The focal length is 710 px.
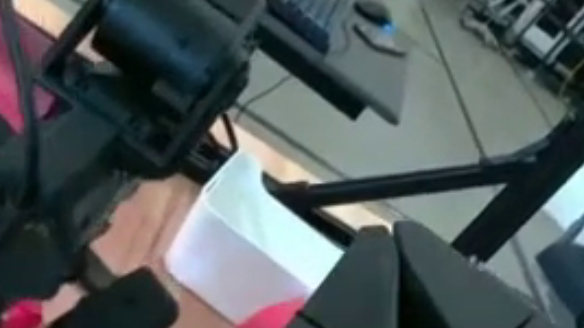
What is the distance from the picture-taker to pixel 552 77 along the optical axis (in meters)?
5.093

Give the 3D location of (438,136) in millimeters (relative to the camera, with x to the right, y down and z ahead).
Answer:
(828, -157, 3947)

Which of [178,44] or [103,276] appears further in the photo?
[103,276]

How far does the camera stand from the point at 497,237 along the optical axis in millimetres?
790

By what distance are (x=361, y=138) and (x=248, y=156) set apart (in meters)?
2.661

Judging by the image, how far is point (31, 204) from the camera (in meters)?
0.301

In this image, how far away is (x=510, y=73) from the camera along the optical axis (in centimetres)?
507.2

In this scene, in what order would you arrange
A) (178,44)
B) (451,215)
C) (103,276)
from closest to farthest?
(178,44)
(103,276)
(451,215)

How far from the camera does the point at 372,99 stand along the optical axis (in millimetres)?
1184

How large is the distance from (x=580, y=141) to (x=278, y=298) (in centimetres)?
35.9

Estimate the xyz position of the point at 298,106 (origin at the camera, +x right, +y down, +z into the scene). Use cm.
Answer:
(3.5, -26.5, 319.7)

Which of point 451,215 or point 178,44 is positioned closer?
point 178,44

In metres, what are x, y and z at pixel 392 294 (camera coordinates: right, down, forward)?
(0.012, 0.015, 0.082)

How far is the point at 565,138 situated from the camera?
0.725 metres

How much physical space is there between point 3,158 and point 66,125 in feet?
0.097

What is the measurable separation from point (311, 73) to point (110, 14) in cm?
85.2

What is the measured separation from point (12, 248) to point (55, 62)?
86 millimetres

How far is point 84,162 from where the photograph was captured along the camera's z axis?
309 millimetres

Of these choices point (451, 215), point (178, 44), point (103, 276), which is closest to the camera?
point (178, 44)

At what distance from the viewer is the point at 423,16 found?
493.6cm

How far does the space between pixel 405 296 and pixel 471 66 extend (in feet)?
16.177

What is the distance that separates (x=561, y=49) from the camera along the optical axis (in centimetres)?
501.3
